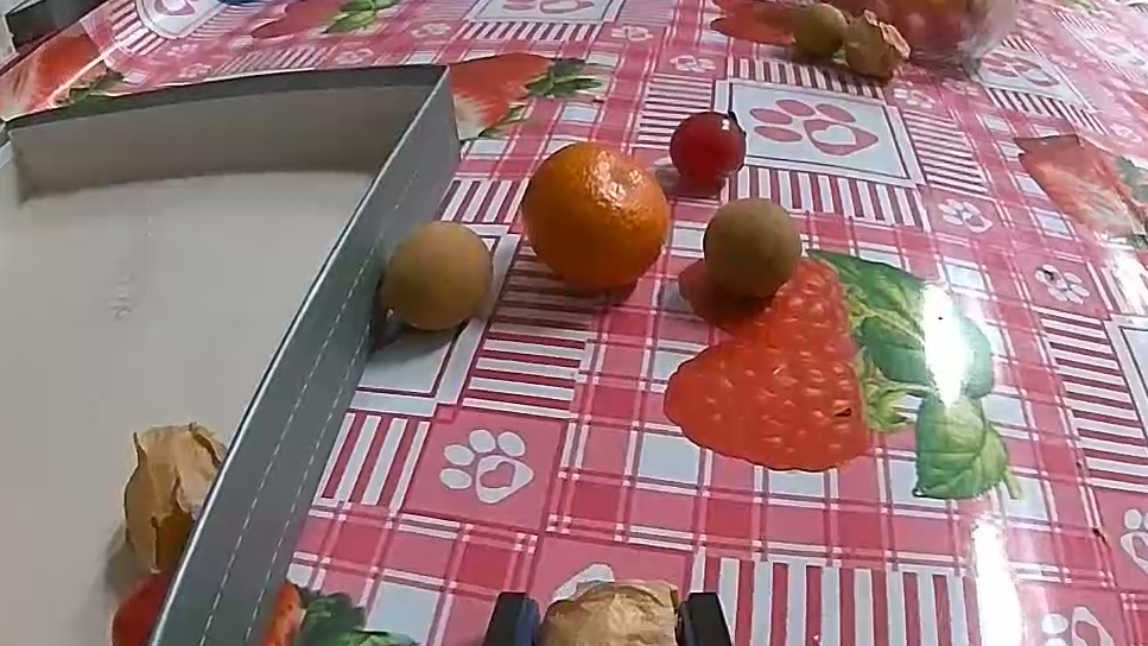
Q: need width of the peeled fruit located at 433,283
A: about 3 cm
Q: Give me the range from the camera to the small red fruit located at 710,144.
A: about 21 cm
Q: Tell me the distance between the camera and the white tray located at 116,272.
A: about 19 cm
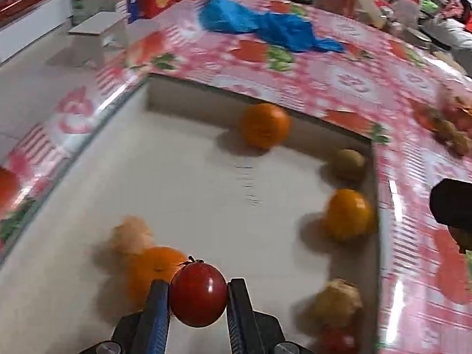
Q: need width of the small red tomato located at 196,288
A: about 2 cm
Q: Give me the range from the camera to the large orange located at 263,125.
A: about 25 cm
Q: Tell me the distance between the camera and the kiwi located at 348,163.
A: about 25 cm
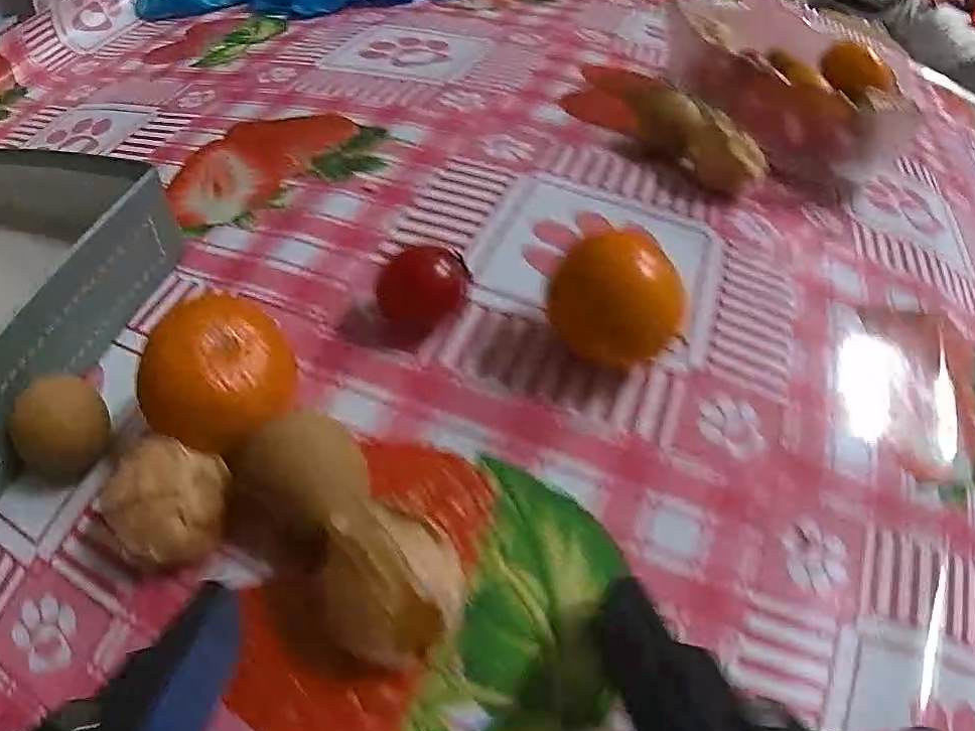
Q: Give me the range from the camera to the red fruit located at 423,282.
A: about 15 cm
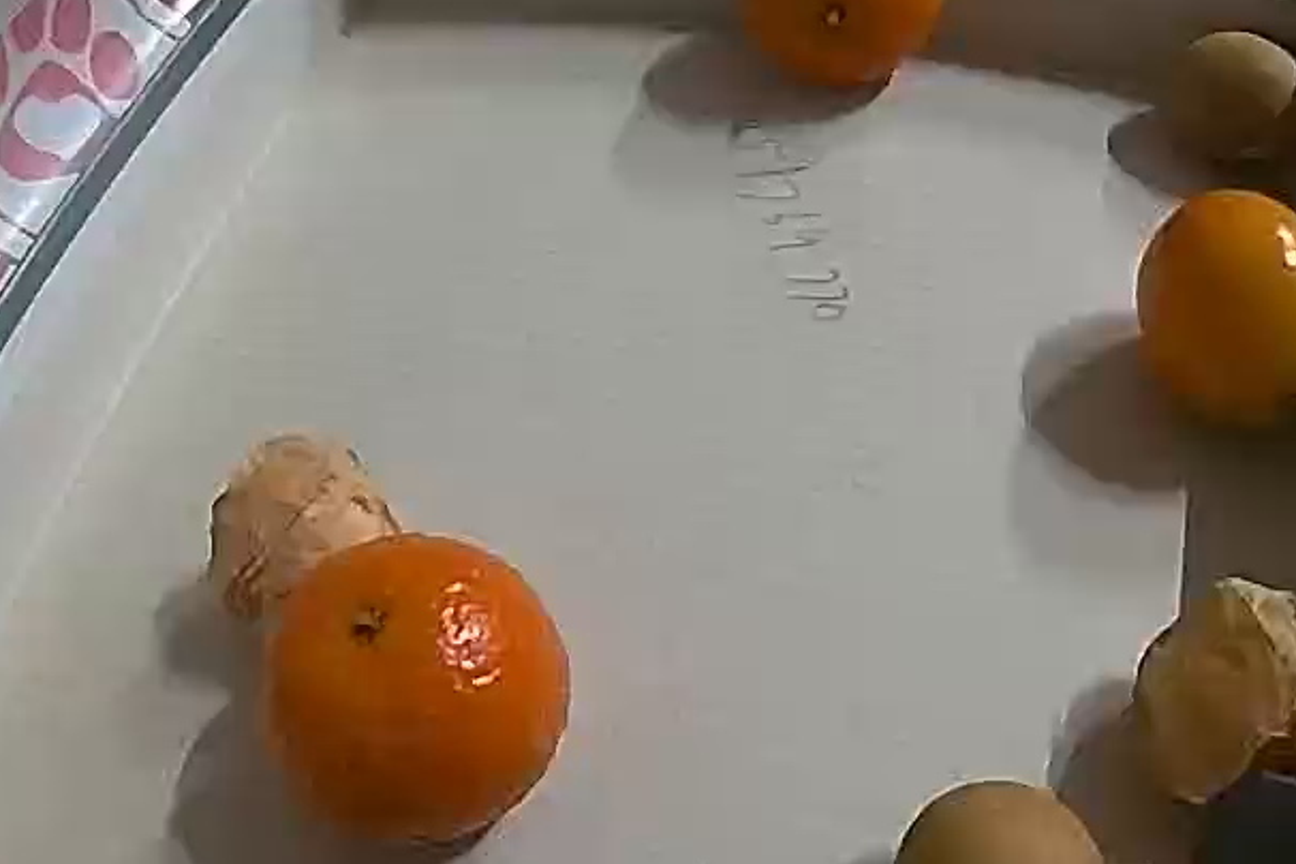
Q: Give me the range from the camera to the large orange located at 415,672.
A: about 15 cm
